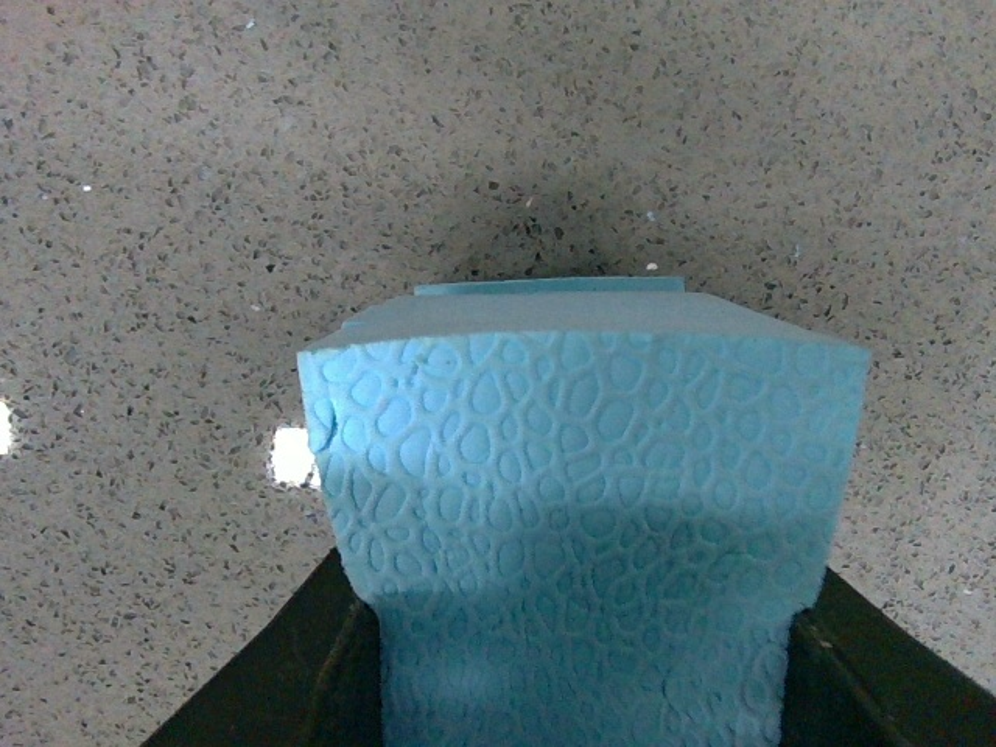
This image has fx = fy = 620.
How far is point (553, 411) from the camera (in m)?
0.07
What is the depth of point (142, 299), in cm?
18.6
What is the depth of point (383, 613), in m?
0.07
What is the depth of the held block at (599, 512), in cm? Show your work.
True size ≈ 5.8 cm
Endpoints: (327, 512), (838, 512)
Apparent size = 838 − 327 = 511 px
Distance from the camera = focal length × true size ÷ apparent size = 620 × 5.8 ÷ 511 = 7.0 cm
